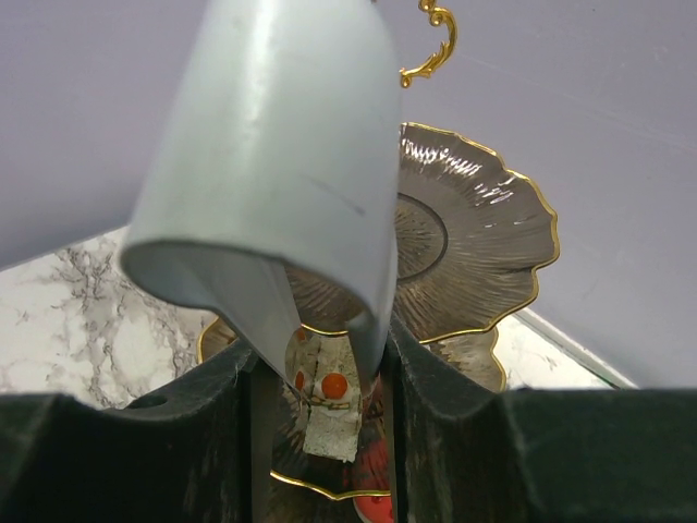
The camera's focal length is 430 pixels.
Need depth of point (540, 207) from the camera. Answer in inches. 8.5 inches
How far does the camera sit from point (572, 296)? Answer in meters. 0.480 meters
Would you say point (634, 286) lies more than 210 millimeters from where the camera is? yes
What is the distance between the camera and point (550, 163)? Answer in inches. 17.3 inches
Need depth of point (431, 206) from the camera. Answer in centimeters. 24.1 centimeters
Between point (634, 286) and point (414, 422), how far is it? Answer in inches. 17.5 inches
